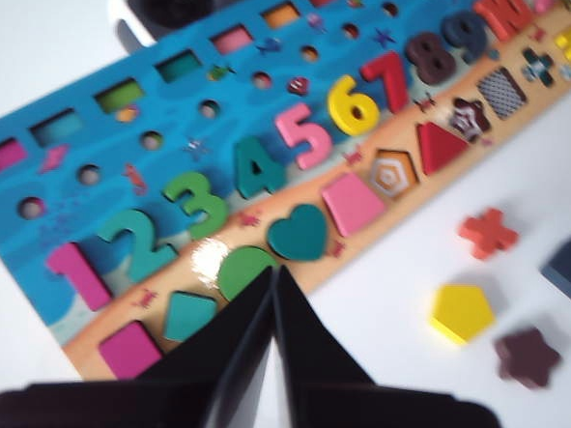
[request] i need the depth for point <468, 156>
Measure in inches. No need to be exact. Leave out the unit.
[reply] 11
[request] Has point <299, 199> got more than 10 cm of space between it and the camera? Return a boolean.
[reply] true
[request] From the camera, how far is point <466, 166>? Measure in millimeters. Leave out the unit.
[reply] 278
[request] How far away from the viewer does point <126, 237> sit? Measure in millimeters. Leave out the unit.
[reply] 232
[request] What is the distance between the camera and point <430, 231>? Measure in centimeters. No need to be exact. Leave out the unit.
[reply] 26
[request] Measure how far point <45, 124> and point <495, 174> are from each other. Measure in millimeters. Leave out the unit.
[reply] 270
